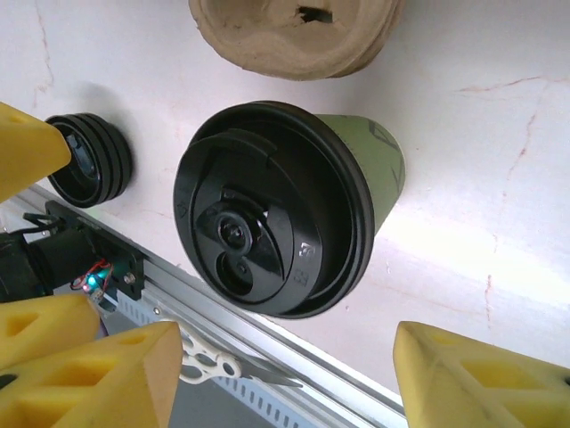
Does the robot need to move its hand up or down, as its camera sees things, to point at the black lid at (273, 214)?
up
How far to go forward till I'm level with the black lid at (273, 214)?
approx. 3.7 cm
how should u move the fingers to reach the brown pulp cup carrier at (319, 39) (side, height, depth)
1.4 cm right, 7.2 cm up and 11.3 cm forward
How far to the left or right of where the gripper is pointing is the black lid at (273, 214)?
0.5 cm left
